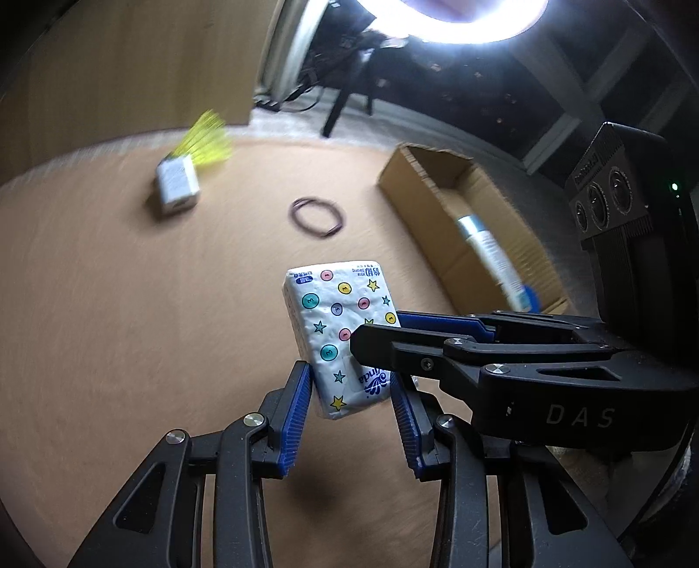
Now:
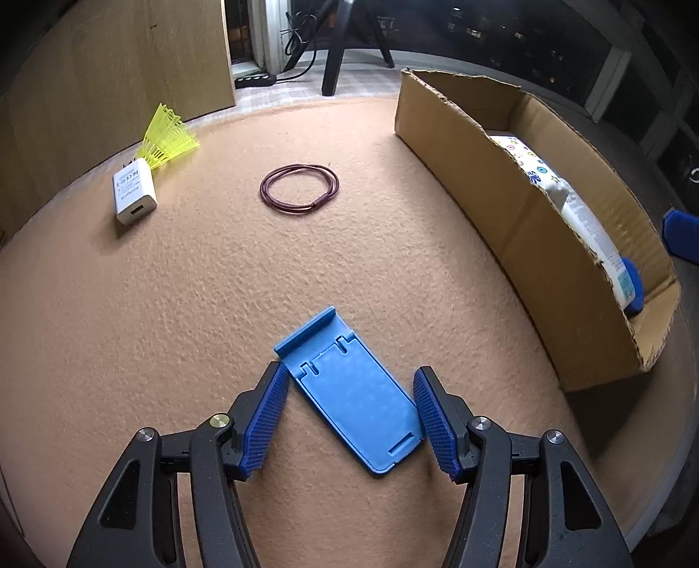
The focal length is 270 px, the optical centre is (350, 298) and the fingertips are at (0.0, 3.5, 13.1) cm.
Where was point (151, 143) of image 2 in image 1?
[194, 145]
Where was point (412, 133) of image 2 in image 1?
[392, 188]
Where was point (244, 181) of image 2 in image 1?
[274, 200]
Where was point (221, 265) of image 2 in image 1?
[265, 267]
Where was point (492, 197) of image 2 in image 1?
[440, 242]
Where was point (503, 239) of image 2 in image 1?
[444, 267]
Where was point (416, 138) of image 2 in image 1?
[395, 193]
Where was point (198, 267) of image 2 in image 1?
[245, 266]
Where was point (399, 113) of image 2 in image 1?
[385, 171]
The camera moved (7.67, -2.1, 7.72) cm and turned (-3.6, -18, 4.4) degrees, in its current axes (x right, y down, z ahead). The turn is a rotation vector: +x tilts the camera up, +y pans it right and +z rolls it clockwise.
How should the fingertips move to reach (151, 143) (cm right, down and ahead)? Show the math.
Same point in image 1: (194, 145)
Lens distortion: too large to triangulate
Depth ≈ 16.3 cm
Right of the camera ≈ -18.0 cm
Down from the camera ≈ -14.0 cm
Offset = (right, down, depth) - fingertips = (-18.0, -14.0, 16.3) - (0.0, 3.5, 13.1) = (-18.0, -17.5, 3.2) cm
If I closed now, would that point be between the fingertips? no
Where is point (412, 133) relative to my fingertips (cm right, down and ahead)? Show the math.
Same point in image 1: (392, 188)
Lens distortion: too large to triangulate
Depth ≈ 18.8 cm
Right of the camera ≈ 5.0 cm
Down from the camera ≈ -13.6 cm
Offset = (right, down, depth) - fingertips = (5.0, -13.6, 18.8) - (0.0, 3.5, 13.1) = (5.0, -17.1, 5.7) cm
If I closed now, would that point be between the fingertips? no
